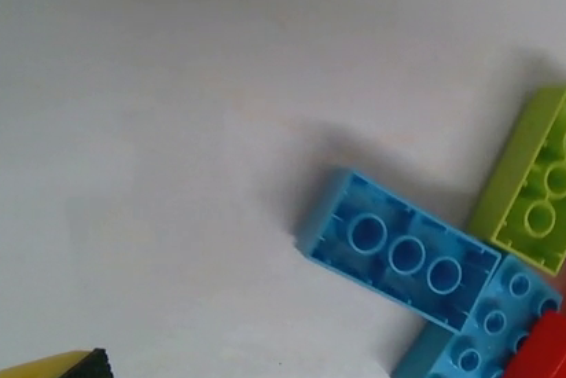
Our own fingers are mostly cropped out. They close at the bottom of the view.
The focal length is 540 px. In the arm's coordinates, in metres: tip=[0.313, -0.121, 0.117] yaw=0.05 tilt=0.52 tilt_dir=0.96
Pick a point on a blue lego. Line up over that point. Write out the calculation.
Blue lego: at (399, 252)
Spot straight below the gripper: (266, 266)
Error right in the image ≈ 0.043 m
Error up in the image ≈ 0.004 m
Image right, in the arm's axes = (cos(yaw), sin(yaw)) = (cos(0.05), sin(0.05)) = (0.999, 0.050)
Image up, in the arm's axes = (-sin(yaw), cos(yaw)) = (-0.050, 0.999)
Move = error right · image right + error up · image up = 0.043 · (0.999, 0.050) + 0.004 · (-0.050, 0.999) = (0.043, 0.006) m
New position = tip + move = (0.313, -0.121) + (0.043, 0.006) = (0.356, -0.115) m
Distance to move = √(0.043² + 0.006²) = 0.043 m
Lined up to begin with (within 0.02 m)? 0.043 ≥ 0.02, so no
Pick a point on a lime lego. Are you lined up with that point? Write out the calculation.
Lime lego: at (550, 176)
Spot straight below the gripper: (266, 266)
Error right in the image ≈ 0.104 m
Error up in the image ≈ 0.029 m
Image right, in the arm's axes = (cos(yaw), sin(yaw)) = (cos(0.05), sin(0.05)) = (0.999, 0.050)
Image up, in the arm's axes = (-sin(yaw), cos(yaw)) = (-0.050, 0.999)
Move = error right · image right + error up · image up = 0.104 · (0.999, 0.050) + 0.029 · (-0.050, 0.999) = (0.102, 0.034) m
New position = tip + move = (0.313, -0.121) + (0.102, 0.034) = (0.415, -0.087) m
Distance to move = √(0.102² + 0.034²) = 0.108 m
Lined up (within 0.02 m)? 0.108 ≥ 0.02, so no
